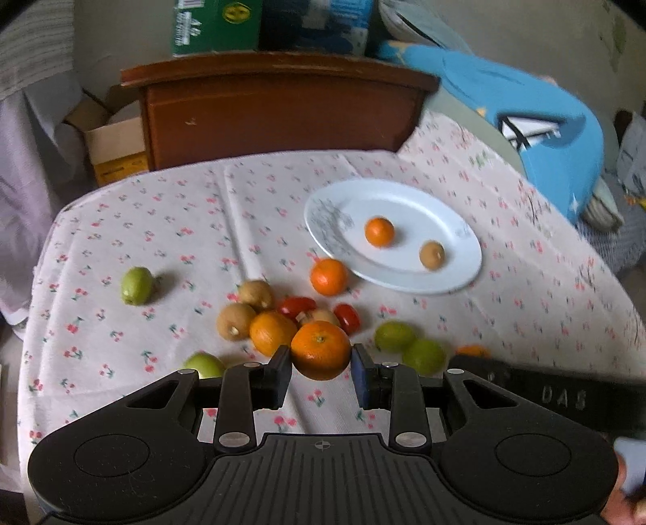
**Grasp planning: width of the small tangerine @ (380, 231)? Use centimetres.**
Around 3.1 cm across.

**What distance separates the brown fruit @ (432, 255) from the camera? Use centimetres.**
It's roughly 27.8 cm from the lens.

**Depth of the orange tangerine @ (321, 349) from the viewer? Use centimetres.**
13.8 cm, roughly.

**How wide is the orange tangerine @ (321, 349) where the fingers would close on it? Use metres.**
About 0.030 m.

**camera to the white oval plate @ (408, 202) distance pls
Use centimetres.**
Close to 37.7 cm.

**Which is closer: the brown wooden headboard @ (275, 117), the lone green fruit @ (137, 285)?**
Going with the lone green fruit.

